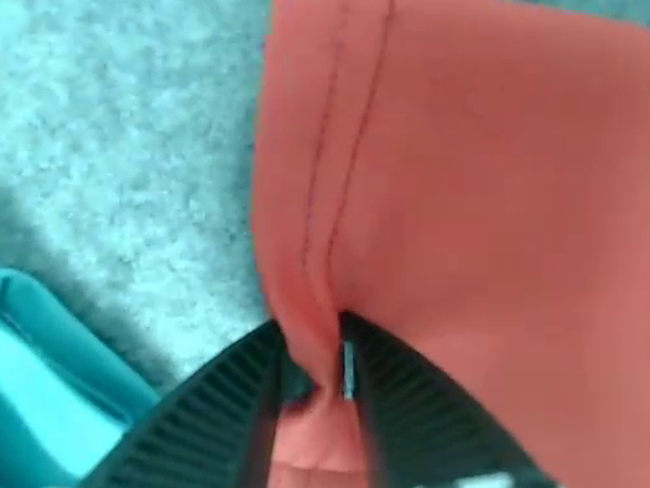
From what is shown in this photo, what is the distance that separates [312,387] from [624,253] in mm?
68

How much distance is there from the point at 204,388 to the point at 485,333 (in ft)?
0.184

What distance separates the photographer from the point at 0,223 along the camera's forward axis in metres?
0.106

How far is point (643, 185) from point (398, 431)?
0.205 feet

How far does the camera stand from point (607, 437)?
12.1 cm

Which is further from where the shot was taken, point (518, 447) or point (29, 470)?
point (29, 470)

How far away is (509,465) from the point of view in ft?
0.266

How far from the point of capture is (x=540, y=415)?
0.392ft

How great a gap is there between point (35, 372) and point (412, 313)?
0.071 metres

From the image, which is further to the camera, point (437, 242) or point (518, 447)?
point (437, 242)

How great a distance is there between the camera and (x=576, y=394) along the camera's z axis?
0.117m

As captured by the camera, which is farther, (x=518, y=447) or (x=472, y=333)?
(x=472, y=333)

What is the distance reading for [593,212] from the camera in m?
0.103

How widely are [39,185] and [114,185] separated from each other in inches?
0.53

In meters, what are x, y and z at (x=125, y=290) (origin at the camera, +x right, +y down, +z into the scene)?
(-0.039, 0.009, 0.112)

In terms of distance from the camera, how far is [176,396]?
0.324 feet

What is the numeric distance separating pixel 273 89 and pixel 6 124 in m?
0.047

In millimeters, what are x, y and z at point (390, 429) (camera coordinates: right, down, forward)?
(11, 30, 91)

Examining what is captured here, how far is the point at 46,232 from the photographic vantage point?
10.7cm

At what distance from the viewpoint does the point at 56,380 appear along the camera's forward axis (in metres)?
0.104

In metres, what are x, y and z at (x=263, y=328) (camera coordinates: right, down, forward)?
(-0.012, 0.017, 0.112)
